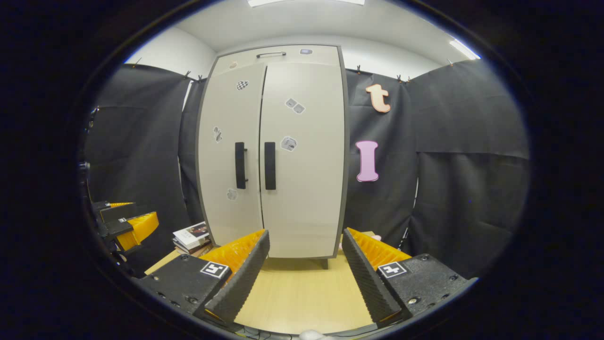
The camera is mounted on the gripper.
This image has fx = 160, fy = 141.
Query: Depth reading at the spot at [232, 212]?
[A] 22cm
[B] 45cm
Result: B
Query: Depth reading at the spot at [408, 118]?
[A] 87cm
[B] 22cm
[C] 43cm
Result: A
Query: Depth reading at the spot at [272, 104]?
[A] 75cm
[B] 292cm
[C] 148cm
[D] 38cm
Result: D
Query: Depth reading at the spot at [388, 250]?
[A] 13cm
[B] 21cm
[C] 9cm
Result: C
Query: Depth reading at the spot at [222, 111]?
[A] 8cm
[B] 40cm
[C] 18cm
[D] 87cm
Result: B
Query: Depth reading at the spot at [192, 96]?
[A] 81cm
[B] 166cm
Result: A
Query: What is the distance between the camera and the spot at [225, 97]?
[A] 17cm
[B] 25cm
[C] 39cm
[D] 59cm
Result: C
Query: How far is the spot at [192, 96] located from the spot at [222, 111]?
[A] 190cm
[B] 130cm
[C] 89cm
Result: C
